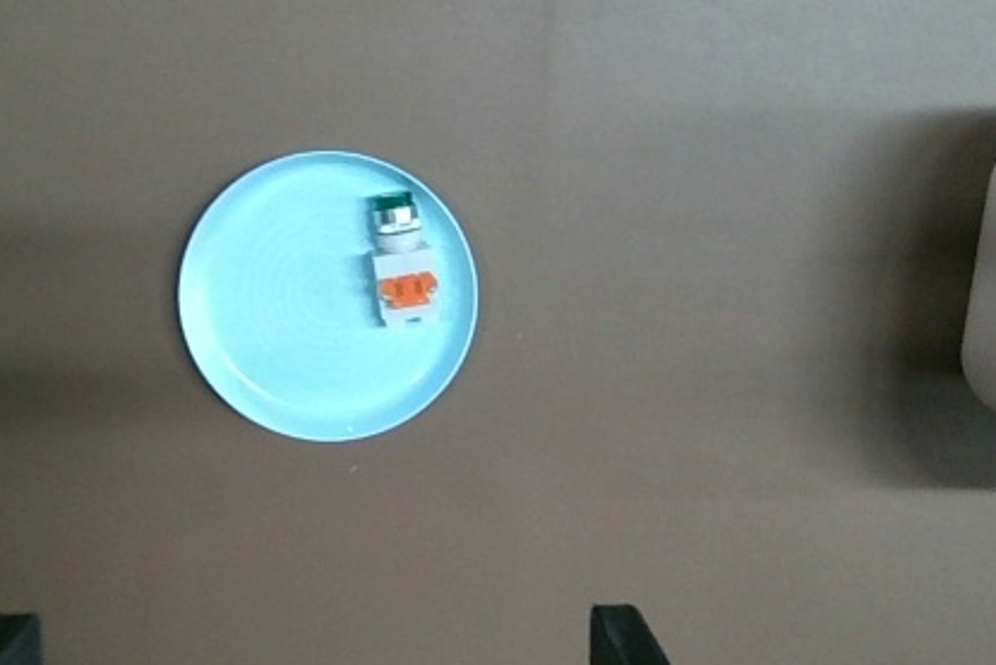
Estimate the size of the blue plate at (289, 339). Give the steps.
Actual size ≈ 18.4 cm
Edges: (178, 296), (476, 296)
Apparent size = 476 - 178 = 298 px
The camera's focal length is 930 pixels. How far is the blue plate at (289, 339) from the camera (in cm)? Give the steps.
Depth = focal length · actual size / apparent size = 930 · 18.4 / 298 = 57.4 cm
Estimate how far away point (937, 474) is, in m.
0.629
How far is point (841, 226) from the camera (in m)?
0.591
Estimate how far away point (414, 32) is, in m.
0.558
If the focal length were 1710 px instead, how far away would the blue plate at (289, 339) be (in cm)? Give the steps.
Depth = focal length · actual size / apparent size = 1710 · 18.4 / 298 = 105.6 cm
